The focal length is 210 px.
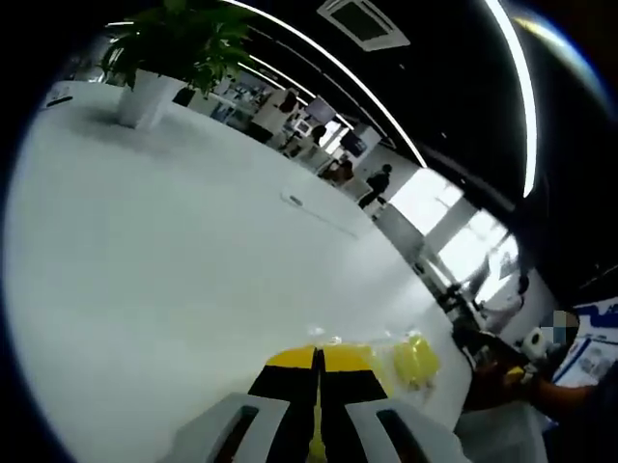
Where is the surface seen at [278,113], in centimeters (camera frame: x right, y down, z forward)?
(-49.8, -170.0, 204.7)

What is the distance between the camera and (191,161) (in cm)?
29.7

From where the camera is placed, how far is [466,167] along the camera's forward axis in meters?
3.20

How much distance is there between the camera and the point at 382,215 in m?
1.53

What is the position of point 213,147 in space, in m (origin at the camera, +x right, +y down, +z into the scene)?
(-0.267, -0.267, 0.418)

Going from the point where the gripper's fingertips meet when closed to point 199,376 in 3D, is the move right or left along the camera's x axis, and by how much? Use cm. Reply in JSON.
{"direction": "left", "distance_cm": 7.8}

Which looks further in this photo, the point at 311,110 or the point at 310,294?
the point at 311,110

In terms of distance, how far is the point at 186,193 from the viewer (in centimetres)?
23.0

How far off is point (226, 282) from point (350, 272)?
0.851 ft

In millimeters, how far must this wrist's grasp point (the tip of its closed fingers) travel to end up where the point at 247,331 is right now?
70

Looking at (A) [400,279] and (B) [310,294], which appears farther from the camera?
(A) [400,279]

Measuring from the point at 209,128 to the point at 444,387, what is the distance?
3.118 ft

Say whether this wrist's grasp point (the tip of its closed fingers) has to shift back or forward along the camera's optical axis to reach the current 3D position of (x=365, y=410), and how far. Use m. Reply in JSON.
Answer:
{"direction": "back", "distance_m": 0.074}

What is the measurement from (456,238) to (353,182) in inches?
120.86

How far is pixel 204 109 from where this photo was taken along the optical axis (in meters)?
1.89

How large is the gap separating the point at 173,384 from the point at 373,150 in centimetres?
726.3

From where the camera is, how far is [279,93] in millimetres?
1896

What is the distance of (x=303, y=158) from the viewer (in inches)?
94.56

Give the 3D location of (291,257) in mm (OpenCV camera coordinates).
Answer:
(-41, 7, 295)

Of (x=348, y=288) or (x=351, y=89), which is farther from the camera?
(x=351, y=89)

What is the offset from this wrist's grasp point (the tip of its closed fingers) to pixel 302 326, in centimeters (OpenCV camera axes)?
(-1.5, 2.8, 8.2)

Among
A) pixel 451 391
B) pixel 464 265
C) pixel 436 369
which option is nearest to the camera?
pixel 436 369

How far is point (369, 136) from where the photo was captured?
18.240 feet

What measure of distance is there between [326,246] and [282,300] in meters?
0.21

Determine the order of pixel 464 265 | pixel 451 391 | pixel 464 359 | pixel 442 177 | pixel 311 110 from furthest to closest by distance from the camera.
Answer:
pixel 442 177
pixel 464 265
pixel 311 110
pixel 464 359
pixel 451 391

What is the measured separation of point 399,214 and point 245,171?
138.5 cm

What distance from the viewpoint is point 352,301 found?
1.035ft
